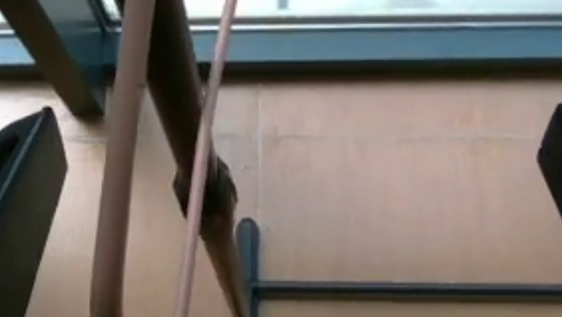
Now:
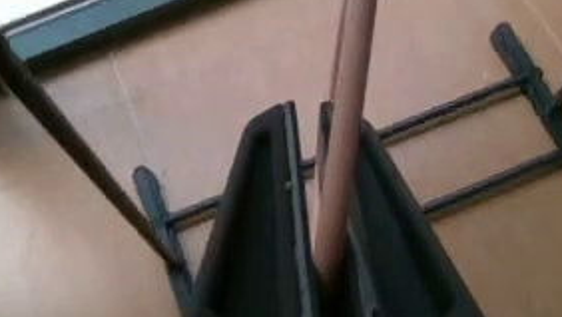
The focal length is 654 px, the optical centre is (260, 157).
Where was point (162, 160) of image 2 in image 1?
[272, 217]
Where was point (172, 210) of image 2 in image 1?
[263, 277]
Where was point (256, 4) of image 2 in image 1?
[423, 93]
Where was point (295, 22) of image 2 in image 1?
[457, 129]
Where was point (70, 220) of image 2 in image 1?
[160, 240]
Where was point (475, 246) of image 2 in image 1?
out of view
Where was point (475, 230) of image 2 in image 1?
out of view
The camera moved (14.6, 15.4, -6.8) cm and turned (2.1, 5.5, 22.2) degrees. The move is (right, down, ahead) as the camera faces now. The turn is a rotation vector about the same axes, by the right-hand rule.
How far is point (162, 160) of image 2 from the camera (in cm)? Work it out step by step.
Match in image 1: (272, 217)
Lens distortion: small
Without the rotation = (272, 217) rotated by (-2.1, -5.5, -22.2) degrees = (237, 244)
Disparity in y = 244 − 160 = 84 px
Pixels from centre = 244 − 157 = 87 px
Depth = (focal length × move down − pixels from centre × move ahead) / disparity = (654 × 15.4 − 87 × (-6.8)) / 84 = (10071.6 − (-591.6)) / 84 = 10663.2 / 84 = 126.9 cm
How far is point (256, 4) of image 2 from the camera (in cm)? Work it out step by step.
Match in image 1: (423, 93)
Lens distortion: small
Without the rotation = (423, 93) rotated by (-2.1, -5.5, -22.2) degrees = (328, 74)
Disparity in x = 328 − 256 = 72 px
Pixels from centre = 328 − 260 = 68 px
Depth = (focal length × move right − pixels from centre × move ahead) / disparity = (654 × 14.6 − 68 × (-6.8)) / 72 = (9548.4 − (-462.4)) / 72 = 10010.8 / 72 = 139.0 cm
